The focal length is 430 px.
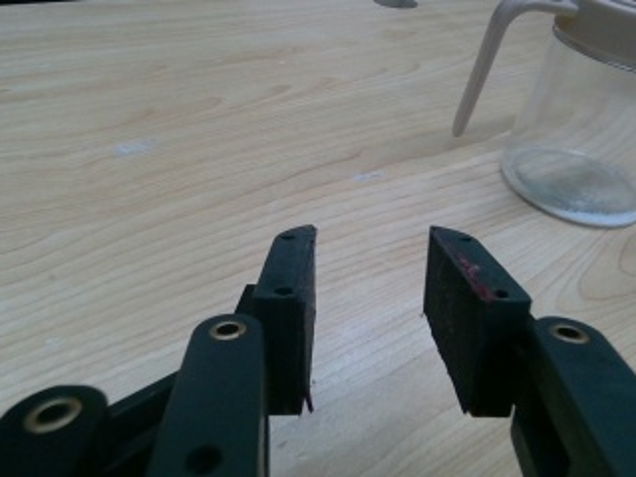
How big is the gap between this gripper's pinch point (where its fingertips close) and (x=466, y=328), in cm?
3.7

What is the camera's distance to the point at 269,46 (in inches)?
13.87

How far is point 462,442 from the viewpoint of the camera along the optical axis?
0.427 ft

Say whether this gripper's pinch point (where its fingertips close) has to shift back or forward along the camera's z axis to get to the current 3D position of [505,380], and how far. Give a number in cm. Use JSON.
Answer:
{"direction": "back", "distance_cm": 3.7}

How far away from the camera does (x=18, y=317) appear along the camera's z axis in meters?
0.155

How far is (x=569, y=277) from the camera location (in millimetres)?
182

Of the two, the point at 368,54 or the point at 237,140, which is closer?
the point at 237,140

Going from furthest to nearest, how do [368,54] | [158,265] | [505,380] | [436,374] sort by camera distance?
[368,54] → [158,265] → [436,374] → [505,380]

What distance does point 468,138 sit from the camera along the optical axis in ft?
0.870

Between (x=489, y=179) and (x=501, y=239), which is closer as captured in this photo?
(x=501, y=239)

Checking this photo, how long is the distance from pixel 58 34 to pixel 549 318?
1.330 feet

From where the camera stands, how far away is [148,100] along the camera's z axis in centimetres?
27.6

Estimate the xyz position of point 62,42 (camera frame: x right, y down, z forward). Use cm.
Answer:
(-19.6, -15.0, 33.4)

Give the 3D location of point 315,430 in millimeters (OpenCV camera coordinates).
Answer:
(-1, 58, 131)

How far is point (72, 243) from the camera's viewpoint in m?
0.183

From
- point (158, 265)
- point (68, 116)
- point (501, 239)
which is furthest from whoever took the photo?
point (68, 116)

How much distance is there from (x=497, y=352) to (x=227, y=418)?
1.89 inches

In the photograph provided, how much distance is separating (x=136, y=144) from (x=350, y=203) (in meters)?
0.124

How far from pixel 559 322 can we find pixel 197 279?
0.134 meters

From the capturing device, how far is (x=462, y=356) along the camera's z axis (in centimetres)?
8.3

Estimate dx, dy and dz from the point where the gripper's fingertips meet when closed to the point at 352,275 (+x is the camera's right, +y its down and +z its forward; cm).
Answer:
(0.1, 0.8, 6.5)

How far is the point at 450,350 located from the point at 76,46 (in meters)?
0.361

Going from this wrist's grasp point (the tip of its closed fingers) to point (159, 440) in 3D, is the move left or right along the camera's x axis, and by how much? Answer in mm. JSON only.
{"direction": "left", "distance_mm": 31}

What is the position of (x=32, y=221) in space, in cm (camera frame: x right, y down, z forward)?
(-12.4, -0.7, 19.1)

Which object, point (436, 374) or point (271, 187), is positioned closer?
point (436, 374)

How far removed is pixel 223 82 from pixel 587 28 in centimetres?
21.9

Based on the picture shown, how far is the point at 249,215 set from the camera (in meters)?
0.201
